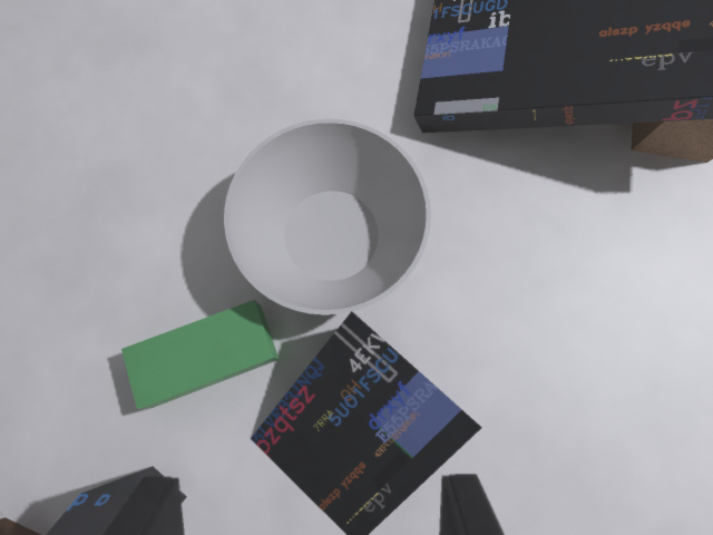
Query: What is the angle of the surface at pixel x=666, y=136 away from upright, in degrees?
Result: 0
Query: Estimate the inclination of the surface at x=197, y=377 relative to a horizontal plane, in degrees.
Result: 0
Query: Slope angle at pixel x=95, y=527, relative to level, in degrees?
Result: 71
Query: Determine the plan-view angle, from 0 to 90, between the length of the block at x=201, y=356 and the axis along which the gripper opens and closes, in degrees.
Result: 20
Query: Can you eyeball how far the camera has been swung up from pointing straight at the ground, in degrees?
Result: 14
